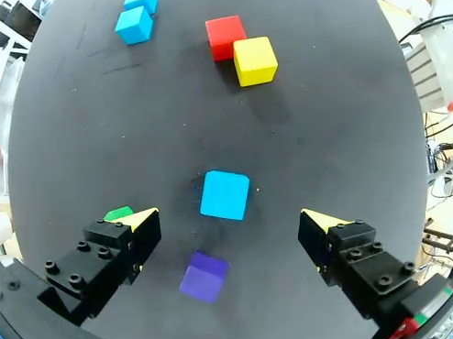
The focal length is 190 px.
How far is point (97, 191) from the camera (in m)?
0.16
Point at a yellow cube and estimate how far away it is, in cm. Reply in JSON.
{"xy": [255, 61], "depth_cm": 13.9}
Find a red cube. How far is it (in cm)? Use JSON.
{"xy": [225, 29], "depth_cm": 14.5}
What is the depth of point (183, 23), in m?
0.18
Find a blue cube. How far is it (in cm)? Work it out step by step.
Pixel: (225, 192)
Edge pixels: (202, 191), (246, 198)
Span in pixels = √((246 - 202)² + (198 - 191)²) = 45 px
Actual span ≈ 3.0 cm
Depth = focal length · actual span / span in pixels = 190 · 3.0 / 45 = 12.7 cm
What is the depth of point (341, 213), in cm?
14.8
